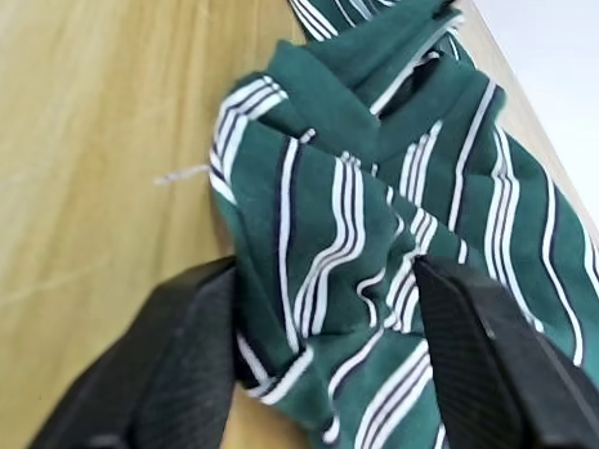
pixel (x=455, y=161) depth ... 20.6 cm
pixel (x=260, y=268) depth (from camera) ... 10.4 cm
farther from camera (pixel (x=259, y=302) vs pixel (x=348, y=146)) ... pixel (x=348, y=146)
